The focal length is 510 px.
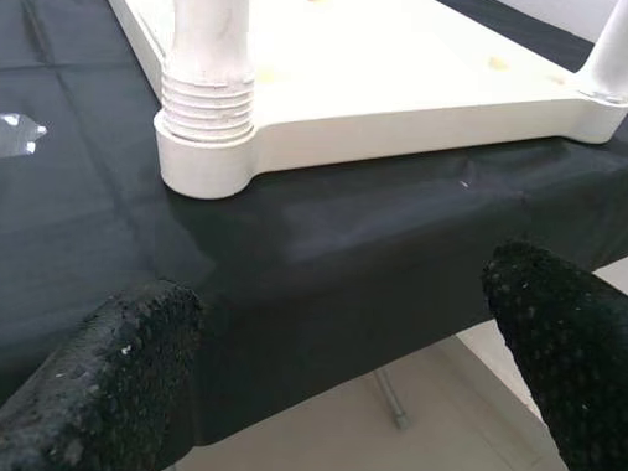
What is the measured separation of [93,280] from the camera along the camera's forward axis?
0.804 ft

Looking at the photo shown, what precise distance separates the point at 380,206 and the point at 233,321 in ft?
0.41

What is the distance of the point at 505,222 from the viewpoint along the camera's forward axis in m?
0.36

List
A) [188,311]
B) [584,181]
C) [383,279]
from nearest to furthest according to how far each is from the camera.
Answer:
[188,311], [383,279], [584,181]

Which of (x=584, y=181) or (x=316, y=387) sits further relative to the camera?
(x=584, y=181)

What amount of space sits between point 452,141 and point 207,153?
210 millimetres

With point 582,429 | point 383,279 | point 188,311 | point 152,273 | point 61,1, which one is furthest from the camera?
point 61,1

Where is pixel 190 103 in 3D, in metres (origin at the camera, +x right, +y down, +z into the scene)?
(-0.066, -0.071, 0.273)

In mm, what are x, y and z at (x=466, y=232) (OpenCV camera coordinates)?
(104, -2, 343)

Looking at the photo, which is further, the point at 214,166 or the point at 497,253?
the point at 214,166

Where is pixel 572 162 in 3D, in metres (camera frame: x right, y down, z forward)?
(0.216, -0.060, 0.419)

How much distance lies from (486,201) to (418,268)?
7.2 cm

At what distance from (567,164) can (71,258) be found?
377 millimetres

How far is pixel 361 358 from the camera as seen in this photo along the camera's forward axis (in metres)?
0.35

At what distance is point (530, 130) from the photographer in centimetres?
43.8

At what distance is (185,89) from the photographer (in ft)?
0.89

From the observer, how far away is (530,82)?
17.96 inches

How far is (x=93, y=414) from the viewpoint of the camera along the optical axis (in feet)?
0.20

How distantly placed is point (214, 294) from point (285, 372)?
8.0 centimetres

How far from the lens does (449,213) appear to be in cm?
33.7

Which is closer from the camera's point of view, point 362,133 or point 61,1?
point 362,133

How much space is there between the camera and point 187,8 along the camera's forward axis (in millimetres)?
244

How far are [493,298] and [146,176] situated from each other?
0.851 ft
